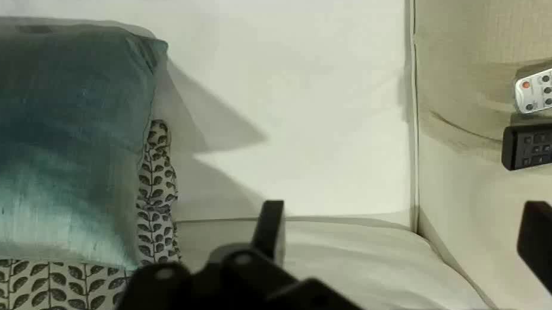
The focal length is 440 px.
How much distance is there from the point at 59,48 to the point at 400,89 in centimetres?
50.1

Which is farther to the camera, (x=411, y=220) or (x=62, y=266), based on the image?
(x=411, y=220)

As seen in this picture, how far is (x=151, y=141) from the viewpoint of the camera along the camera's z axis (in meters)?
0.739

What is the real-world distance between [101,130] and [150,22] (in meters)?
0.205

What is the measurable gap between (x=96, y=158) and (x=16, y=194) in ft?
0.288

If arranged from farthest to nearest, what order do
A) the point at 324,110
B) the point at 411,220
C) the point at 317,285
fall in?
the point at 411,220, the point at 324,110, the point at 317,285

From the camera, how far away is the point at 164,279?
0.347 ft

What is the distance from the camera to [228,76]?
711 mm

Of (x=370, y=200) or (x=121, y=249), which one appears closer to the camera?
(x=121, y=249)

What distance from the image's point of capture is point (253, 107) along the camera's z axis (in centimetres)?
73.3

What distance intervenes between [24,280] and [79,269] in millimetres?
67

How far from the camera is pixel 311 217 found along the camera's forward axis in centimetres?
81.9

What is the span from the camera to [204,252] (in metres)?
0.802

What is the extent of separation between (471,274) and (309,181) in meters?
0.316

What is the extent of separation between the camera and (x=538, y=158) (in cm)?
47.8

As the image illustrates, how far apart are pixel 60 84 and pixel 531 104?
56.8cm

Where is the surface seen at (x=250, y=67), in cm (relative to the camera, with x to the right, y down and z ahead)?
(-3.8, -13.7, 70.1)

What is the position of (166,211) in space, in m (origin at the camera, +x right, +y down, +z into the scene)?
(-0.171, 0.090, 0.708)

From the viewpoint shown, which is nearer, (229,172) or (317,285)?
(317,285)

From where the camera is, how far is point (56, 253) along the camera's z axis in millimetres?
510

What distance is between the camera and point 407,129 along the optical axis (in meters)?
0.736

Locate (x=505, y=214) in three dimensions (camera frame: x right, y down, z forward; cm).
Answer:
(32.3, 8.3, 58.5)

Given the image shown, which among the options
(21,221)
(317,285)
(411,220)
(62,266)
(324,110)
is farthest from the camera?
(411,220)
